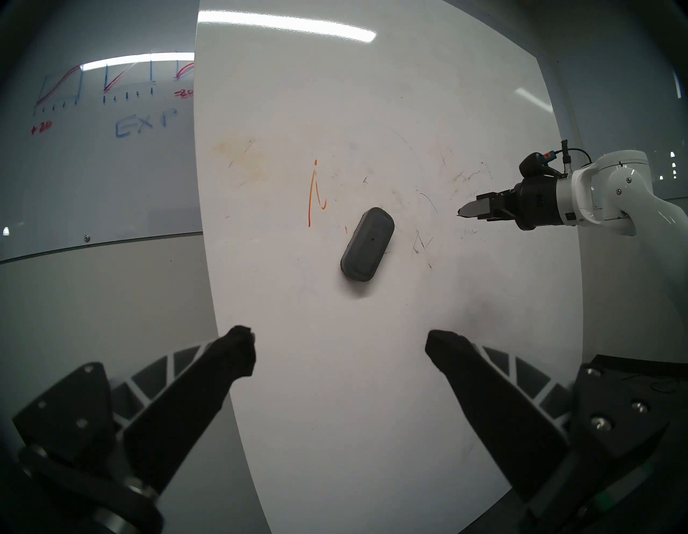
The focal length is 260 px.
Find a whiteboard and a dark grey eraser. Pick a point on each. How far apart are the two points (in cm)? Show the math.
Whiteboard: pixel (99, 156), depth: about 48.0 cm
Dark grey eraser: pixel (364, 253), depth: about 41.5 cm
Difference in the image plane: about 62.5 cm
Depth difference = 48.0 - 41.5 = 6.5 cm
Distance = sqrt(difference in the image plane^2 + depth difference^2) = sqrt(62.5^2 + 6.5^2) = 62.8 cm
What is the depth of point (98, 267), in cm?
48.5
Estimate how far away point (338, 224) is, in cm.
42.4
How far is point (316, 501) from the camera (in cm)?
38.3
